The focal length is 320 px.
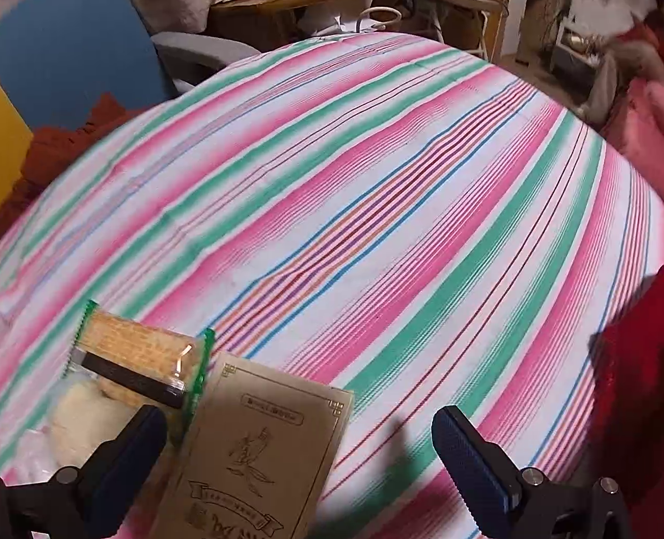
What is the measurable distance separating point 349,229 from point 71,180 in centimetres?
29.7

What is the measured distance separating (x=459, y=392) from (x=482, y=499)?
80 mm

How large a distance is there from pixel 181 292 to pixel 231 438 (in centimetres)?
11.6

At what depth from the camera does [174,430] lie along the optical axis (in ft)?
0.394

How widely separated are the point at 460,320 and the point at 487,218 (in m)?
0.081

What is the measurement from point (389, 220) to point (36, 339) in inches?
11.17

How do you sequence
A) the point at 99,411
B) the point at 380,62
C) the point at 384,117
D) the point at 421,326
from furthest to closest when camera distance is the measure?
the point at 380,62, the point at 384,117, the point at 421,326, the point at 99,411

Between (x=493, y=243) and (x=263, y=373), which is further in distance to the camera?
(x=493, y=243)

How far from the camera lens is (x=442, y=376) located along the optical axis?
147 mm

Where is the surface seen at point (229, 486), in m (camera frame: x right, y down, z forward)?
(-0.033, 0.072, 0.085)

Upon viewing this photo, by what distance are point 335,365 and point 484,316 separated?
87mm

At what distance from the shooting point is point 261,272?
0.186 meters

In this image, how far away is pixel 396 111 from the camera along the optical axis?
0.267m

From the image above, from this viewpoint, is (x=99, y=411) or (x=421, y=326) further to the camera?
(x=421, y=326)

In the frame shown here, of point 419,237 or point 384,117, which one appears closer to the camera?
point 419,237

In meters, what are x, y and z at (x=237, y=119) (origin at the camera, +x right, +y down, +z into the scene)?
(-0.084, -0.145, 0.270)

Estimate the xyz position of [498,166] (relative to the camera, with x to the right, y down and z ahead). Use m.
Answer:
(0.137, -0.088, 0.228)

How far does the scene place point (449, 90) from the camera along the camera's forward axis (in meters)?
0.292

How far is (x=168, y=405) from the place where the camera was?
127 mm

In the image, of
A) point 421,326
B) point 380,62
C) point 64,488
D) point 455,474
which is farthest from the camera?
point 380,62

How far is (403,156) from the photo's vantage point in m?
0.233

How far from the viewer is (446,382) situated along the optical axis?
0.145 m

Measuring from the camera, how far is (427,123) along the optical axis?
0.834 ft
